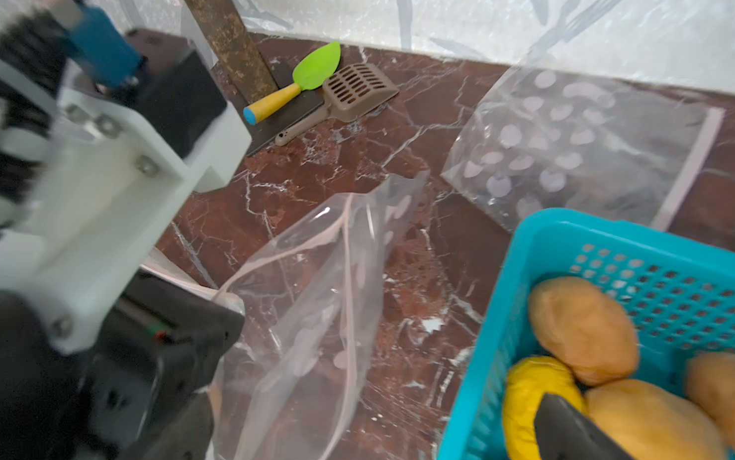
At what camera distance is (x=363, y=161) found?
0.451 metres

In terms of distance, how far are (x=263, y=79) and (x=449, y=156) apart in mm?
294

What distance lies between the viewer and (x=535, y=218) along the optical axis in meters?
0.259

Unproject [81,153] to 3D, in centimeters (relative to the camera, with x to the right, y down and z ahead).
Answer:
(-8.5, -2.1, 10.0)

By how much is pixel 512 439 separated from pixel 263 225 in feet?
1.118

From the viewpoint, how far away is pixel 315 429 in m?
0.326

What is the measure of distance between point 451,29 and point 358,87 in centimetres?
17.4

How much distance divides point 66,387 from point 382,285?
0.291 metres

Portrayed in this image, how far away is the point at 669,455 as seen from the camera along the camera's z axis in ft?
0.713

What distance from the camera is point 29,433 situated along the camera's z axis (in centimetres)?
9.0

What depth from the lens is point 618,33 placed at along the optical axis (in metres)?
0.410

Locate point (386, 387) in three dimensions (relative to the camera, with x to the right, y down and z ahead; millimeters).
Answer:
(19, 141, 328)

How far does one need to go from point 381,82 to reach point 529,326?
36.5 cm

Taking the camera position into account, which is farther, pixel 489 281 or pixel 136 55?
pixel 489 281

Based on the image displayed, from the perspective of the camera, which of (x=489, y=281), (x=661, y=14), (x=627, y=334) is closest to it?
(x=627, y=334)

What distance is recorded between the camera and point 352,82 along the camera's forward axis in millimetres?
496

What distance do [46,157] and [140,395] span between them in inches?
2.62

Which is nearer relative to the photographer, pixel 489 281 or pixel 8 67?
pixel 8 67

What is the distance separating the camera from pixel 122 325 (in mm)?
102

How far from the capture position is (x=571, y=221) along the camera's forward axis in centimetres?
25.2

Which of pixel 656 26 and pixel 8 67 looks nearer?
pixel 8 67

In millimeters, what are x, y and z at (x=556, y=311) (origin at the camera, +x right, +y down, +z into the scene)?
(149, 60, 265)

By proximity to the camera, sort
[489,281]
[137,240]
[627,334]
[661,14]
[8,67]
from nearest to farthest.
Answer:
[8,67], [137,240], [627,334], [489,281], [661,14]
